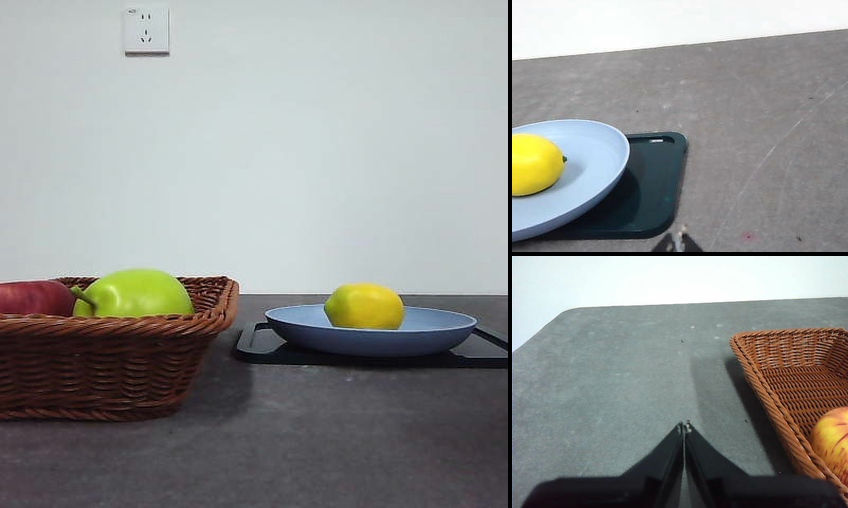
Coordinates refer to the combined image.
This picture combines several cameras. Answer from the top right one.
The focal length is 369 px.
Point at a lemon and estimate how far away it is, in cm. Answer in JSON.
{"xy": [518, 164], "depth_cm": 32.4}
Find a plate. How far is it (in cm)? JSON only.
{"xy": [592, 160], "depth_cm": 38.5}
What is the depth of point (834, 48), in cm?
60.8
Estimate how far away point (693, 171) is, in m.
0.370
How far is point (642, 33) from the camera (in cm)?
72.2
